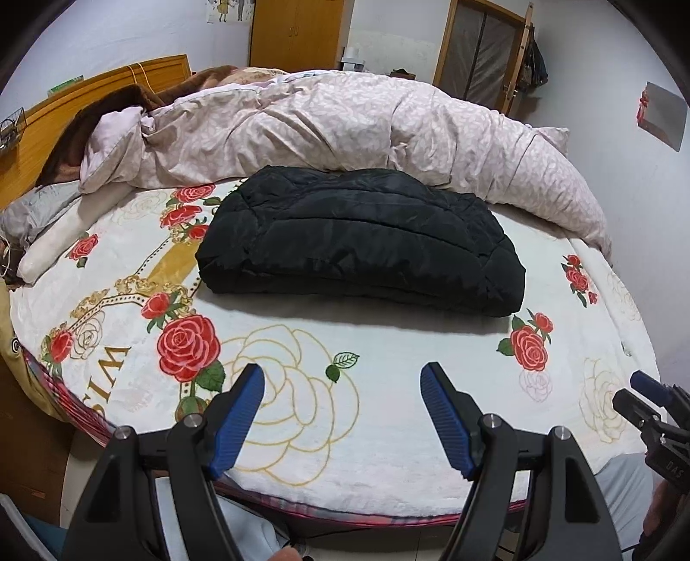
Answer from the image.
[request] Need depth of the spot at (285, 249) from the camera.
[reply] roughly 317 mm
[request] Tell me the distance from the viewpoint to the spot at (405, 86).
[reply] roughly 620 mm
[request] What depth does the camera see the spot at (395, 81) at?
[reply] roughly 633 mm
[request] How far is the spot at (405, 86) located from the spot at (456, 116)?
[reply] roughly 206 mm
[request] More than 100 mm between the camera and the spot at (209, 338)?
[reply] yes
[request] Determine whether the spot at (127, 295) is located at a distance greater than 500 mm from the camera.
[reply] no
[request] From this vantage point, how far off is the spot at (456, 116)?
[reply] roughly 559 mm
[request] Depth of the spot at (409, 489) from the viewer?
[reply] roughly 225 mm
